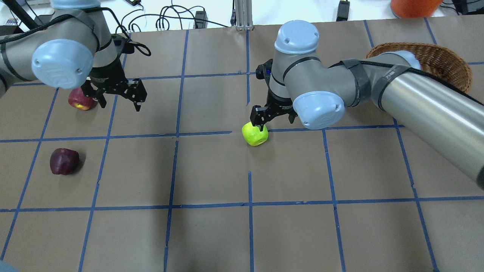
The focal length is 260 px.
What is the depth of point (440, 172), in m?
0.80
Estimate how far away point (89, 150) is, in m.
0.89
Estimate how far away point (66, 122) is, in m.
0.94
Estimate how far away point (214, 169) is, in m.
0.84
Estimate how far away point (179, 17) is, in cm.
120.1
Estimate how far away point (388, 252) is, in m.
0.72
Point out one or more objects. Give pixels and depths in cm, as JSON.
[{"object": "aluminium frame post", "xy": [244, 22], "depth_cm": 103.5}]
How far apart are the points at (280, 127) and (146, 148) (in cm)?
45.2
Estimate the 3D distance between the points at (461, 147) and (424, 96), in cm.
8.5
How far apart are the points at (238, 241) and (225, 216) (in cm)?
7.8
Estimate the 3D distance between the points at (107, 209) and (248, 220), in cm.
43.2
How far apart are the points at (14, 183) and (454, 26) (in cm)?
167.5
